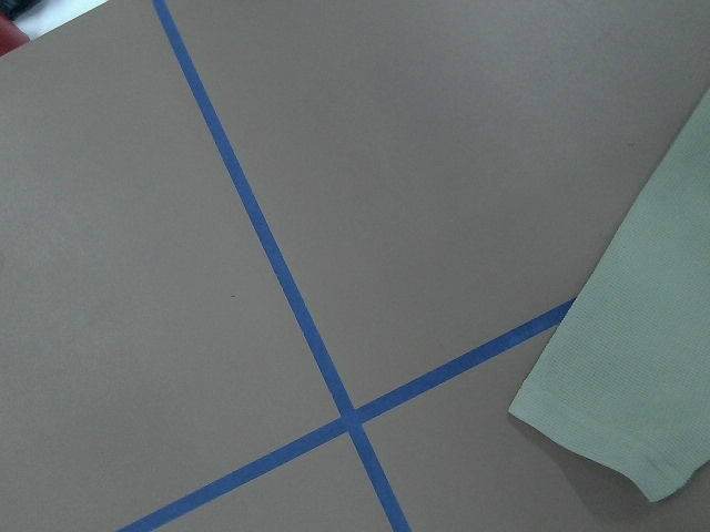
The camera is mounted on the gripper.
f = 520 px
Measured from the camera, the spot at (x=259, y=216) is 0.38 m away.
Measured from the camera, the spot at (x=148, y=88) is 0.41 m away.
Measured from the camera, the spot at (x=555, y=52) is 0.38 m away.
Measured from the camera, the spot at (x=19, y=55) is 0.43 m away.
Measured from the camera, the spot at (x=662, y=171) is 0.35 m away.
